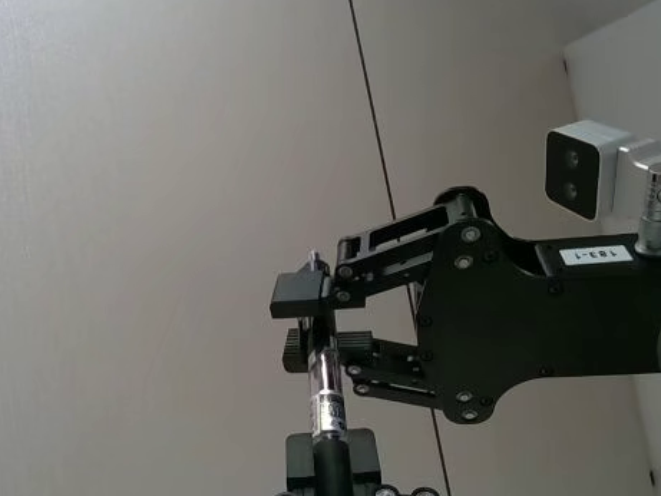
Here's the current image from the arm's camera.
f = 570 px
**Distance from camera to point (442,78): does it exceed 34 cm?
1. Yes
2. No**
1. Yes

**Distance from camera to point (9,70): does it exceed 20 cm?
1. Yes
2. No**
1. Yes

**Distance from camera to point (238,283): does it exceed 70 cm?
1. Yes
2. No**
2. No

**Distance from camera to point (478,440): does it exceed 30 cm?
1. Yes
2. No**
1. Yes

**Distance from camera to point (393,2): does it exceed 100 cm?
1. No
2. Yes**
1. No

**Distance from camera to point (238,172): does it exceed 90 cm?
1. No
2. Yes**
1. No

